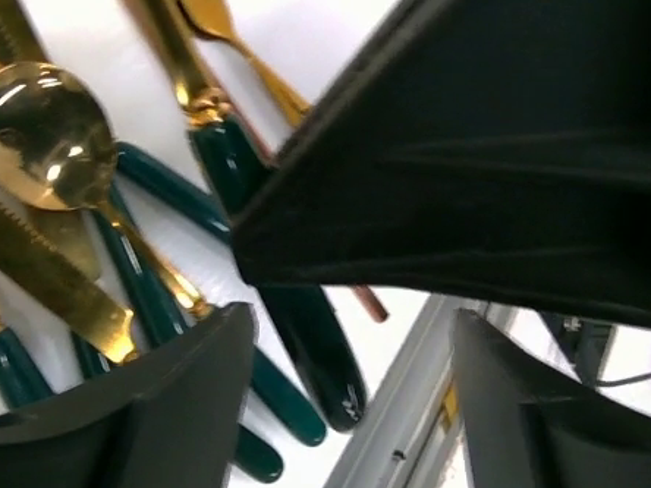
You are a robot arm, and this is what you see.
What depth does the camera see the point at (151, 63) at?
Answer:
9.0 in
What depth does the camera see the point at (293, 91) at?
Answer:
10.7 in
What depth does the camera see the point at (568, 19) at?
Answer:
2.8 in
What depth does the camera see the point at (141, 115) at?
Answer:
8.9 in
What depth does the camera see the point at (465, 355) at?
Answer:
4.8 in
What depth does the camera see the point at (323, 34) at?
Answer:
11.4 in
